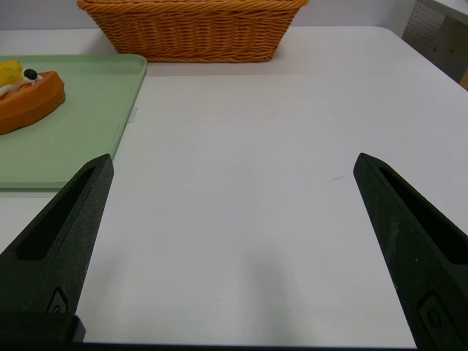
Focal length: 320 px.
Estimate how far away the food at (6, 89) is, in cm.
31.1
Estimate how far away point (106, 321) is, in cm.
18.1
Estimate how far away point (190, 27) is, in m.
0.400
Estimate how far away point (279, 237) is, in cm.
22.2
